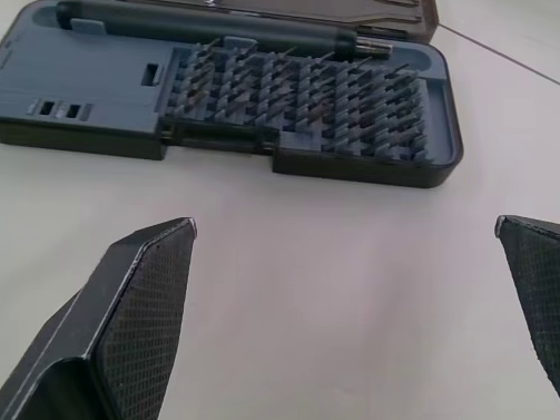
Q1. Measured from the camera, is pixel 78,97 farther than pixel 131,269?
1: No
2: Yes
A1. 2: Yes

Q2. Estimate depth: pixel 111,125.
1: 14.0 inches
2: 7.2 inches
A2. 2: 7.2 inches

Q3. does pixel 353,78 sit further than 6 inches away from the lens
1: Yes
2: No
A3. 1: Yes

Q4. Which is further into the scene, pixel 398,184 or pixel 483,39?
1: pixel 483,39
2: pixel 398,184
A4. 1: pixel 483,39

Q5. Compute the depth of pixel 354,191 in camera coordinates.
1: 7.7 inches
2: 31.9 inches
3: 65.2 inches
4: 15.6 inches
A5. 1: 7.7 inches

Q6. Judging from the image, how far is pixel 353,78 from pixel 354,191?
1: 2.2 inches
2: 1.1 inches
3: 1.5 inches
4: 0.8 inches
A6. 1: 2.2 inches

